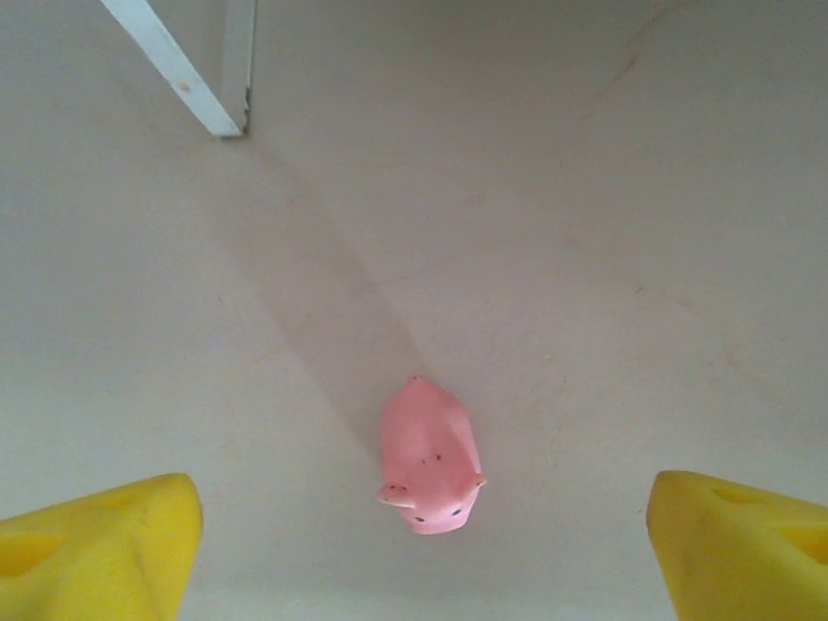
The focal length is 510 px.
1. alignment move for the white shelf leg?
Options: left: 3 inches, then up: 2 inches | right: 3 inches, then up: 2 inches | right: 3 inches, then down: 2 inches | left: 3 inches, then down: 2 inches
left: 3 inches, then up: 2 inches
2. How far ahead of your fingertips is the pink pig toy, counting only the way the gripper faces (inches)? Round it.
2 inches.
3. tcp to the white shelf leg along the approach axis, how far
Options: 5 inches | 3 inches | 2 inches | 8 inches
5 inches
